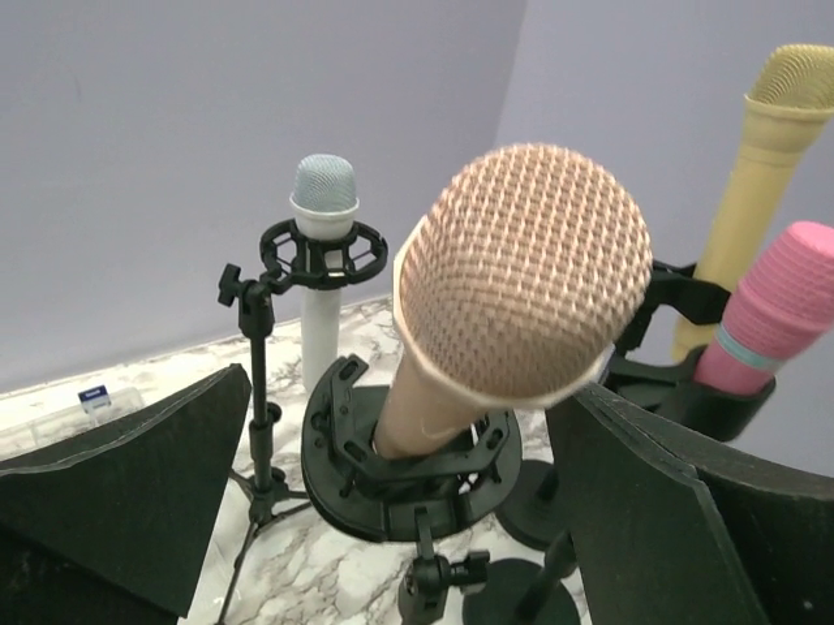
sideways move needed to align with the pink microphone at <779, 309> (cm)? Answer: My estimate is 17.7 centimeters right.
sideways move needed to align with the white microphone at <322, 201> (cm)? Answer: My estimate is 6.2 centimeters left.
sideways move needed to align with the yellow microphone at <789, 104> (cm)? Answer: My estimate is 22.2 centimeters right.
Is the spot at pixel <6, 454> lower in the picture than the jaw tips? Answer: Yes.
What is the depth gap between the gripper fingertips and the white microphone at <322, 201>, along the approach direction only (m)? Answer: 0.210 meters or so.
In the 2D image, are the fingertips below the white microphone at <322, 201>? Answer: Yes.
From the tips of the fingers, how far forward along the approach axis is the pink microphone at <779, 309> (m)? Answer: Approximately 0.076 meters.
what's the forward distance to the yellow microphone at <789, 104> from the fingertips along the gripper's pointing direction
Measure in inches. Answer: 8.0 inches or so.
